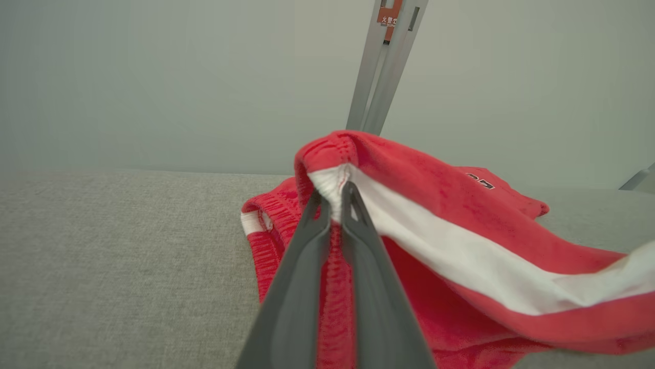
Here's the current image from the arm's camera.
Question: Estimate the camera's range to point (199, 83).
a) 28 cm
b) 68 cm
c) 44 cm
d) 107 cm
Answer: c

Question: Work out how far point (148, 314) is from the camera's viewpoint.
a) 8 cm
b) 14 cm
Answer: b

Question: i need the depth for point (77, 137)
a) 77 cm
b) 48 cm
c) 31 cm
Answer: b

Question: Guess how far point (181, 35) is from the lens.
a) 39 cm
b) 12 cm
c) 70 cm
d) 21 cm
Answer: a

Question: For this photo, is point (64, 242) or point (449, 97) closer to the camera?
a) point (64, 242)
b) point (449, 97)
Answer: a

Question: Distance from point (560, 138) to point (449, 97)?
a) 51 cm
b) 79 cm
c) 33 cm
d) 21 cm
Answer: c

